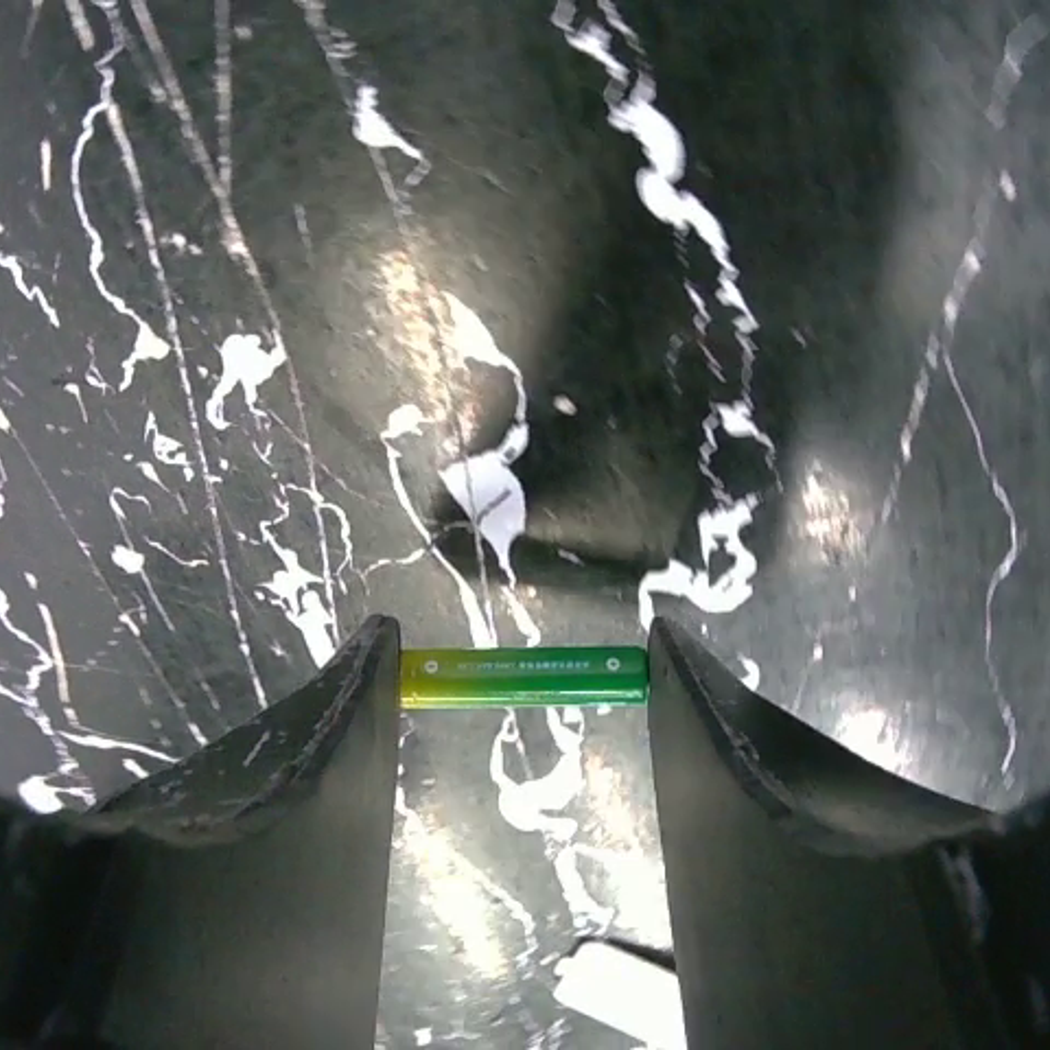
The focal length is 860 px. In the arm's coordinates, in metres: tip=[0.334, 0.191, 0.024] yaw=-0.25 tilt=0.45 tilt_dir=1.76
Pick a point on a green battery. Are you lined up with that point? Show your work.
Green battery: pixel (569, 677)
Going straight down, the gripper lands at: (532, 645)
Error right in the picture ≈ 0.007 m
Error up in the picture ≈ -0.003 m
Picture right, in the arm's axes = (cos(yaw), sin(yaw)) = (cos(-0.25), sin(-0.25)) = (0.969, -0.247)
Picture up, in the arm's axes = (-sin(yaw), cos(yaw)) = (0.247, 0.969)
Move = error right × picture right + error up × picture up = 0.007 × (0.969, -0.247) + (-0.003) × (0.247, 0.969) = (0.006, -0.005) m
New position = tip + move = (0.334, 0.191) + (0.006, -0.005) = (0.340, 0.186) m
Length of the move = √(0.006² + (-0.005)²) = 0.008 m
Lined up (within 0.02 m)? 0.008 < 0.02, so yes
